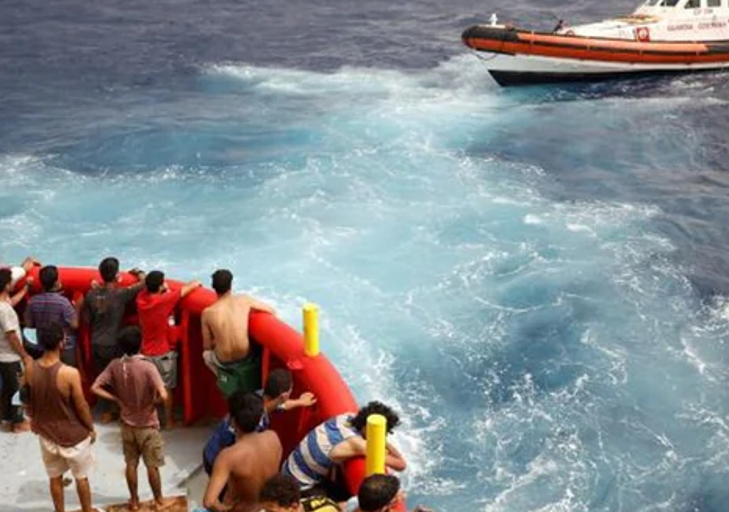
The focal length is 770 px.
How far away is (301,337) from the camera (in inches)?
215

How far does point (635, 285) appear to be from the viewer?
13275 mm

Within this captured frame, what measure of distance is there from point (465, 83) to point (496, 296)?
19.5m

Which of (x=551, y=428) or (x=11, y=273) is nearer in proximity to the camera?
(x=11, y=273)

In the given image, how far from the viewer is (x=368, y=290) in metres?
12.7

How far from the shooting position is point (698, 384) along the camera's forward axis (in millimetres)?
10552

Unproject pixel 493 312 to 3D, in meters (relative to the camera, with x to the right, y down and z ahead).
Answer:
(1.99, 0.88, 12.20)

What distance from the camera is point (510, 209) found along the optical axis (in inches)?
653

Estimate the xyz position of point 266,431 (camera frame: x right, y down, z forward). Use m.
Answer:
(-0.56, 0.99, 4.33)

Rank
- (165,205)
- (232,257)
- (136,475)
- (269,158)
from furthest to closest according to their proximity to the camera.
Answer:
(269,158) > (165,205) > (232,257) > (136,475)

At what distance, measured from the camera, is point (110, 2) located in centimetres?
7470

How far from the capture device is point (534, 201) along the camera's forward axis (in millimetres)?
17146

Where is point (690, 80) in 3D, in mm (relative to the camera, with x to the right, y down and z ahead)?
(12251, -6596, 30446)

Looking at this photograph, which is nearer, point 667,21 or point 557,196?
point 557,196

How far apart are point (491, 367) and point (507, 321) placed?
1.44m

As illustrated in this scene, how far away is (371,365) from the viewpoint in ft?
34.8

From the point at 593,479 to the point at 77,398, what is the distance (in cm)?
602

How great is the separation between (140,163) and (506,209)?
9672 mm

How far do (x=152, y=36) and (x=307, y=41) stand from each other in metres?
11.1

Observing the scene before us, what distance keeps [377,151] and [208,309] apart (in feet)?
49.8

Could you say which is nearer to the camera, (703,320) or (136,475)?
(136,475)

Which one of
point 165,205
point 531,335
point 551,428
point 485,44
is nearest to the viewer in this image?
point 551,428

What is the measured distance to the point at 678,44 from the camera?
95.1 feet
